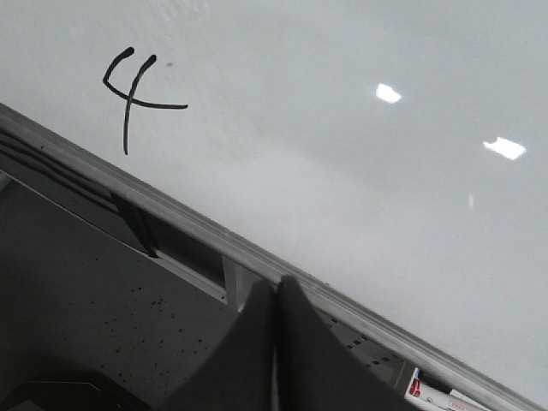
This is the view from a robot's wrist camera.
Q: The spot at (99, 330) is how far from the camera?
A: Estimated at 1050 mm.
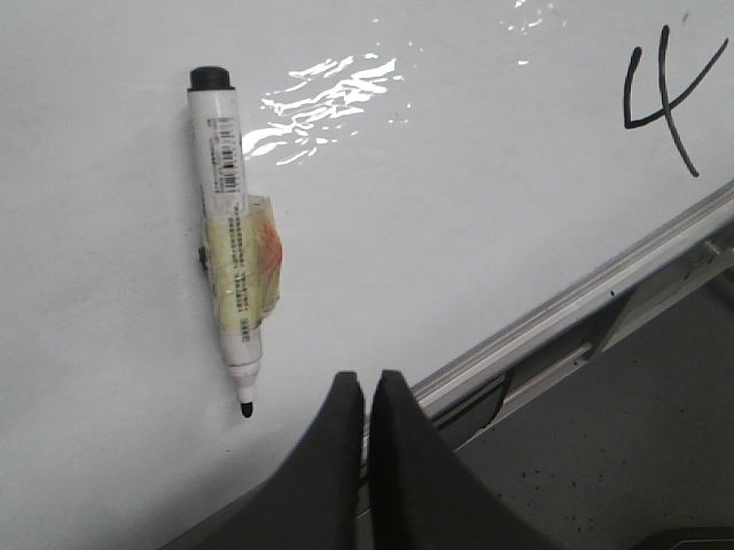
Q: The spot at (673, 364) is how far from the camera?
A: Estimated at 1093 mm.
